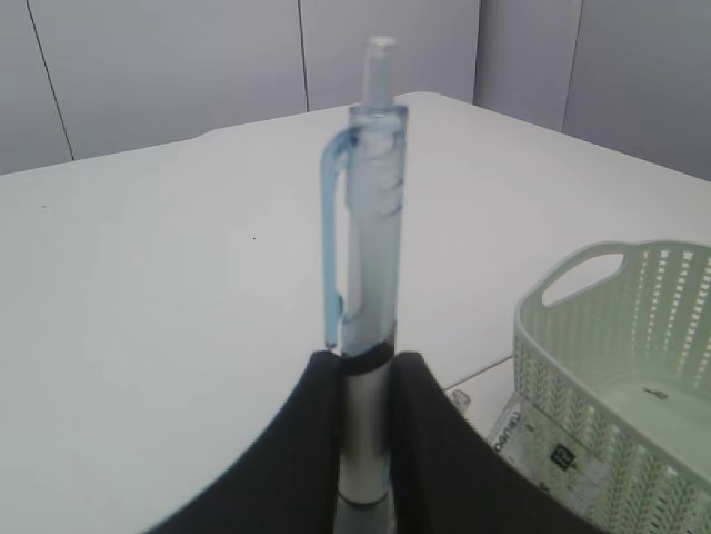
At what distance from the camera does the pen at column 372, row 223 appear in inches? 3.8
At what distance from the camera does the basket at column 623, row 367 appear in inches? 13.3
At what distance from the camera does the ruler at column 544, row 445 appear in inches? 10.1
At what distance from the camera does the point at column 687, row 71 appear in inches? 30.6
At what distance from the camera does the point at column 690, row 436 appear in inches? 12.0
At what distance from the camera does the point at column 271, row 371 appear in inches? 14.3
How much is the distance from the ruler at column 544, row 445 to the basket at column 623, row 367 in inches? 4.5
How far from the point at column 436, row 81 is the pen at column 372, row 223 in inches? 41.9
